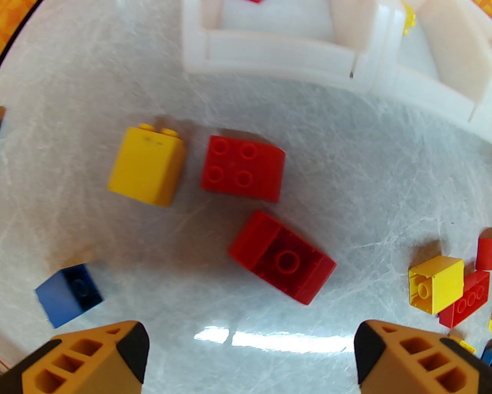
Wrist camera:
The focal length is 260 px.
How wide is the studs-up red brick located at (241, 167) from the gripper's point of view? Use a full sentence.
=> Width-wise, the studs-up red brick located at (241, 167) comes in at 3.2 cm.
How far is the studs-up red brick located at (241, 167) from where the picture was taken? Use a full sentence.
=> From the lens, the studs-up red brick located at (241, 167) is about 14.6 cm away.
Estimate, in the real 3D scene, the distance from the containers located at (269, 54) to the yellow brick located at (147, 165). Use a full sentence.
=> Measured point to point, the containers and the yellow brick located at (147, 165) are 9.5 cm apart.
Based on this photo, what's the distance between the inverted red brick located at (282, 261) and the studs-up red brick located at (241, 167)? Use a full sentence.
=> The distance from the inverted red brick located at (282, 261) to the studs-up red brick located at (241, 167) is 5.8 cm.
